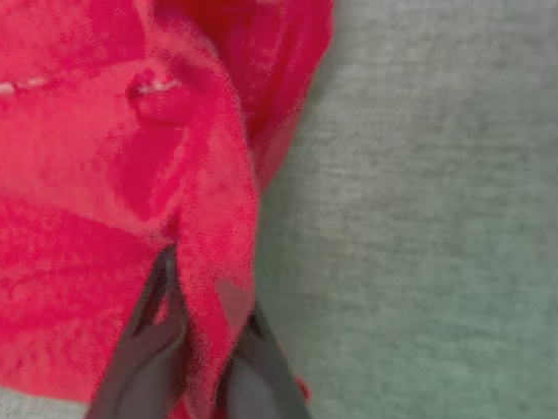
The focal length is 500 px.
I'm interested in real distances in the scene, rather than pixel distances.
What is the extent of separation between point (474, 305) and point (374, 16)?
49 millimetres

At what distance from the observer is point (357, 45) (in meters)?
0.086

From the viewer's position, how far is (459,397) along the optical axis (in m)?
0.087

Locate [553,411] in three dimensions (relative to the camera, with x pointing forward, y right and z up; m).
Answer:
(0.086, 0.043, -0.032)

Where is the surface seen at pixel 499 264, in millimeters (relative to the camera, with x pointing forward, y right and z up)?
(84, 34, -9)

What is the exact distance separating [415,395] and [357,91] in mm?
52

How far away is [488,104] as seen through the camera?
8.3cm

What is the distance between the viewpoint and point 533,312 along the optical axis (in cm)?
8.5

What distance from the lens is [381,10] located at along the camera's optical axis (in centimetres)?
8.4

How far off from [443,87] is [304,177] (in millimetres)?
26

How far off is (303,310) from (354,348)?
0.011 m

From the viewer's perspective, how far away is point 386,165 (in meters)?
0.086

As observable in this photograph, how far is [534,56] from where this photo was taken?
0.082 metres

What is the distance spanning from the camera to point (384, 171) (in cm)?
8.6

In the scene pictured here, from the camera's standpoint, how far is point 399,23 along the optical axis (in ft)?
0.276

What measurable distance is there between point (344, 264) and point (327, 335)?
13mm

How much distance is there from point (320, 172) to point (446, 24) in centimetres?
2.9

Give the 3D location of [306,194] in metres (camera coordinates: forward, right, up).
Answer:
(0.090, 0.005, 0.003)
